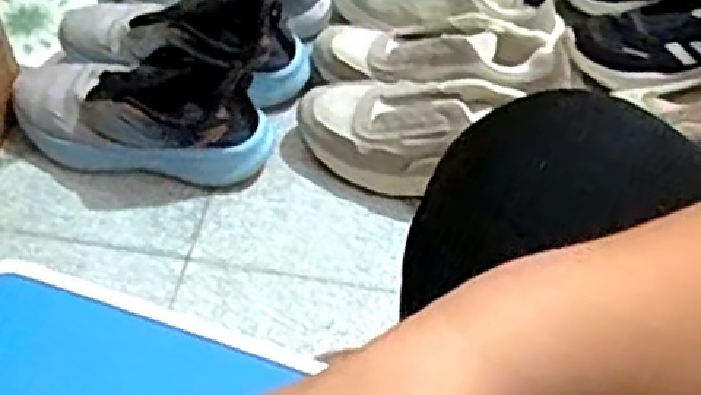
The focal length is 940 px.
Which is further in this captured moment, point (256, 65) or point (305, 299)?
point (256, 65)

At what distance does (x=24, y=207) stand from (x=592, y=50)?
0.639 meters

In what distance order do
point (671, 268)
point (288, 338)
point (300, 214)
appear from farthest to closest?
1. point (300, 214)
2. point (288, 338)
3. point (671, 268)

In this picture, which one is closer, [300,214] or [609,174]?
[609,174]

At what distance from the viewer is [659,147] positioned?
1.356 ft

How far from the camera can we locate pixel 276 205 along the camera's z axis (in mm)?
978

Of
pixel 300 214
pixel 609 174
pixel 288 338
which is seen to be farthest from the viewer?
pixel 300 214

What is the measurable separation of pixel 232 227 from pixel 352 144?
5.87 inches

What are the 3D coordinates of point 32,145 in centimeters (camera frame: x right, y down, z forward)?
(-34.6, -5.7, 101.0)

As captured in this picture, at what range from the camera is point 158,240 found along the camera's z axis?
0.947 meters

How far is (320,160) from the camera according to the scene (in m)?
0.987

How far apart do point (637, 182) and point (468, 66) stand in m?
0.558

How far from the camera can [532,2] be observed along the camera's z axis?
1.013 meters

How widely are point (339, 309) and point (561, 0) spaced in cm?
47.9

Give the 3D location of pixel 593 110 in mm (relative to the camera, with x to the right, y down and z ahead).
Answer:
(108, -39, 417)

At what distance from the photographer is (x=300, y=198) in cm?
98.5

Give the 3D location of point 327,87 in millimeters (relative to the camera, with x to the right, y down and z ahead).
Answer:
(-25, -121, 1018)

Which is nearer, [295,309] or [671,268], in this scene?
[671,268]

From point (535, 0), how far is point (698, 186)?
641mm

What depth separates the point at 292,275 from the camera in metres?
0.923

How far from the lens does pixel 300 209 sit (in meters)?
0.974

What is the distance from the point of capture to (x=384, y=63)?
100.3 cm

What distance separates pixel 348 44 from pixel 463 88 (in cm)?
15.6
